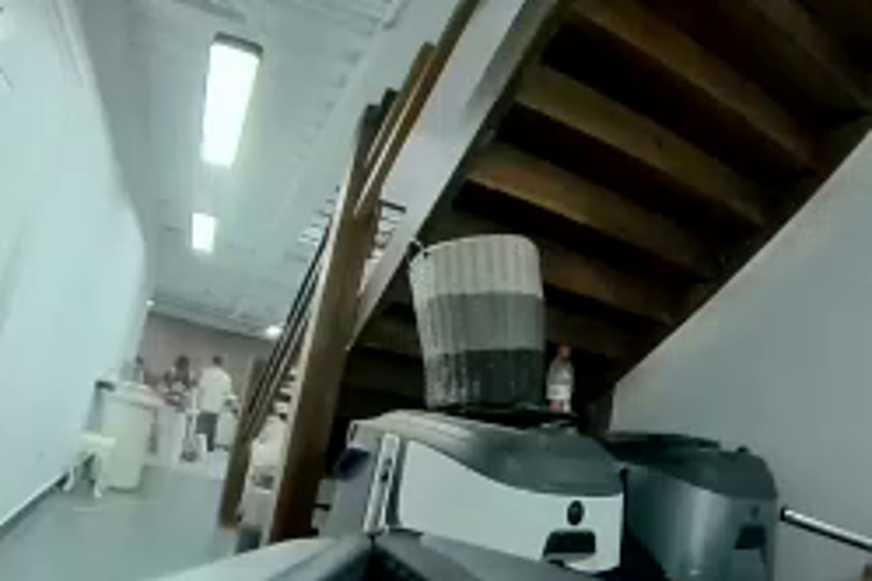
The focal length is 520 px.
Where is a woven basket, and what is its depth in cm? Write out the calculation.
Location: (478, 320)
Endpoints: (416, 330), (546, 322)
Apparent size = √((546 - 416)² + (330 - 322)²) = 130 px
Actual size ≈ 33.4 cm
Distance = focal length · actual size / apparent size = 520 · 33.4 / 130 = 133.6 cm
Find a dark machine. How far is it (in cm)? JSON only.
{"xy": [702, 498], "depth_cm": 125.5}
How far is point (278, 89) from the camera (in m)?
2.599
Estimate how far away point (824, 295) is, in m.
1.509
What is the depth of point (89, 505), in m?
2.974
